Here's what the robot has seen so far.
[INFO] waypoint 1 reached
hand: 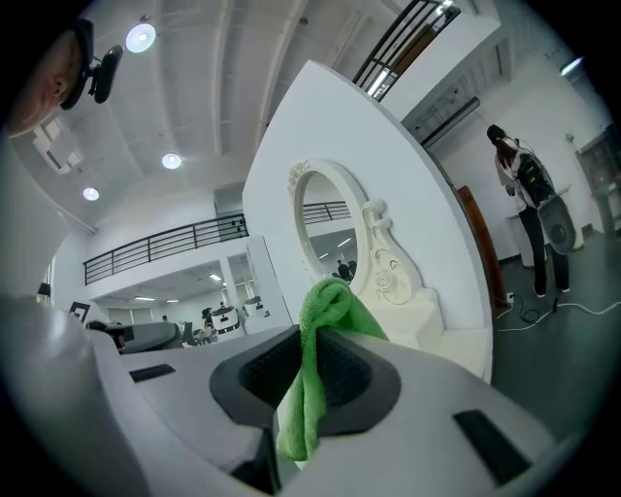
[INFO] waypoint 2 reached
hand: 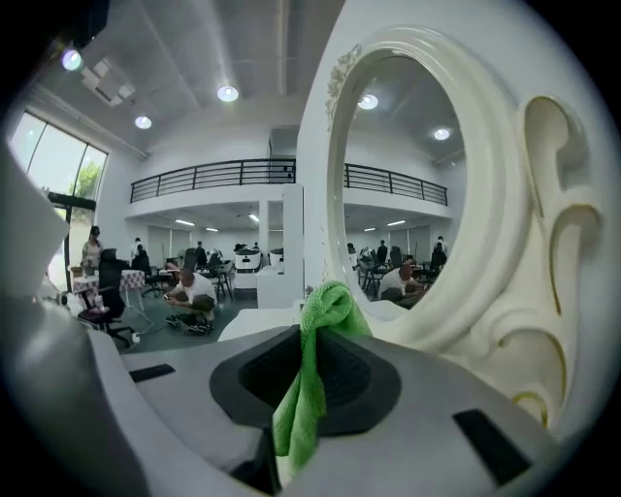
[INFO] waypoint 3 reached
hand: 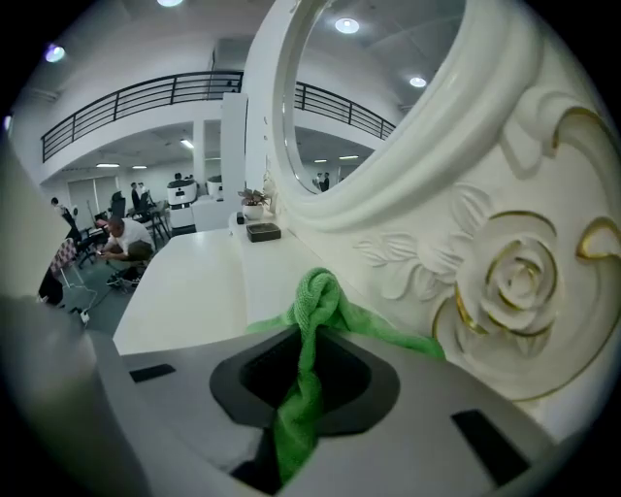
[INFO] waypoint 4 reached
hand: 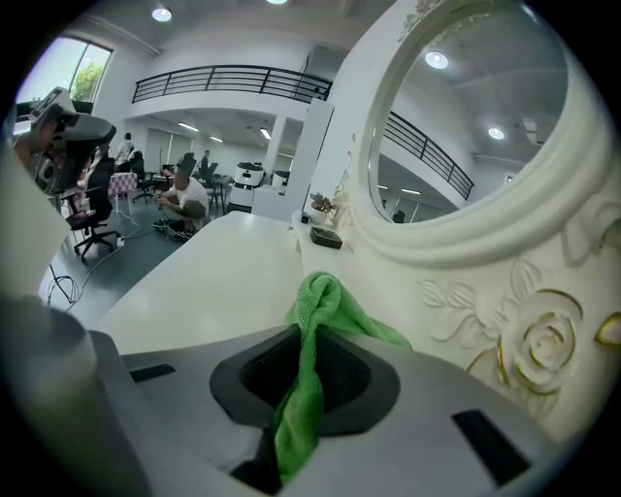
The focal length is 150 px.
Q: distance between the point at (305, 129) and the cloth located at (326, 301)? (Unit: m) About 1.80 m.
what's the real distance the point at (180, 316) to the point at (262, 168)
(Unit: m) About 3.14 m.
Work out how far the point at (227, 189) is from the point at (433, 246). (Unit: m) About 3.38 m.
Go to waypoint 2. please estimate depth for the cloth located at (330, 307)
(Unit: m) About 0.10 m.
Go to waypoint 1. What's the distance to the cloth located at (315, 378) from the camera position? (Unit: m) About 0.09 m.
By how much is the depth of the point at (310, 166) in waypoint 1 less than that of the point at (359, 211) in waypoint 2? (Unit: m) 3.20 m.
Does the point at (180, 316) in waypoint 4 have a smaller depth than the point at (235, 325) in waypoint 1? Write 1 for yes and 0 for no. 1
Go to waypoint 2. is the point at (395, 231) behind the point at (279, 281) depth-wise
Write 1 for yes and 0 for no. 1
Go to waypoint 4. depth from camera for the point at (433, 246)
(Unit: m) About 0.13 m.
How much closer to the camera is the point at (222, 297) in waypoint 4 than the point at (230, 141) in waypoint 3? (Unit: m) 0.92 m.
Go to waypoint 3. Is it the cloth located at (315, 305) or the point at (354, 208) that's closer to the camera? The cloth located at (315, 305).
